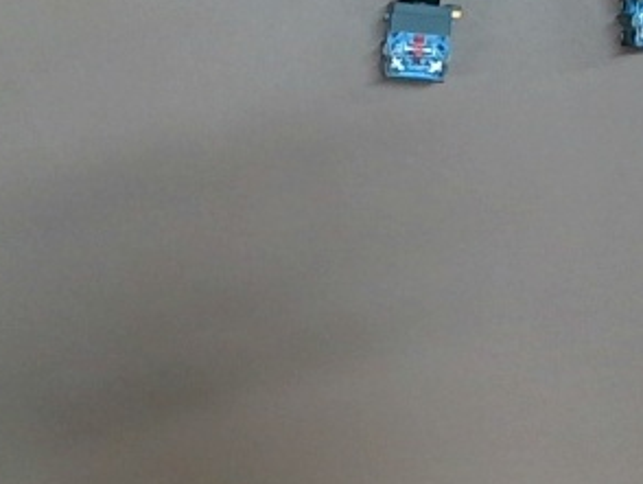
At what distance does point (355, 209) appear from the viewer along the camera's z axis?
1.652 feet

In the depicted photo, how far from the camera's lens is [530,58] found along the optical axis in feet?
1.584

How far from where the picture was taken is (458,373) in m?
0.528

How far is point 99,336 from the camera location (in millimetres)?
523

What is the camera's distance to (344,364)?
52.7 centimetres

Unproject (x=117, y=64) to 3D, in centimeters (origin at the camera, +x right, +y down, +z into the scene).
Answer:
(-11.4, -9.8, 48.5)

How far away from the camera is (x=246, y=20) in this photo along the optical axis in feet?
1.570

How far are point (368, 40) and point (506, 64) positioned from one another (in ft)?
0.260

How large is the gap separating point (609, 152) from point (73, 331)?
340mm

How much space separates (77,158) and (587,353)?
1.085 feet

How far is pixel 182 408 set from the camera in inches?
21.04

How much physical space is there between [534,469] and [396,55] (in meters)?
0.282

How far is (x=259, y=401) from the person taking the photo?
0.533m

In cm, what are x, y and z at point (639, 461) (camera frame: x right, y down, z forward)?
(21.1, 14.5, 54.3)

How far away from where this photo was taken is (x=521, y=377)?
0.529 m

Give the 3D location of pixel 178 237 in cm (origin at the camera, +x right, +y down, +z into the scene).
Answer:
(-8.5, -0.2, 50.8)

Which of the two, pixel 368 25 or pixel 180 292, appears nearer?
pixel 368 25

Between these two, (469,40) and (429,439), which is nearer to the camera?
(469,40)

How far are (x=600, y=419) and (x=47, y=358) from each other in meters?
0.353

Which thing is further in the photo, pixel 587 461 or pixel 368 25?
pixel 587 461

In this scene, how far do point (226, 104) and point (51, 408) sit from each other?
222 mm
